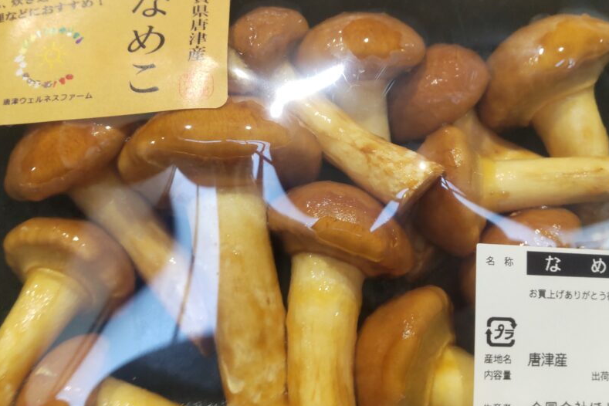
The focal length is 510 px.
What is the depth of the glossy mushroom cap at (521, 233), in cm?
13.8
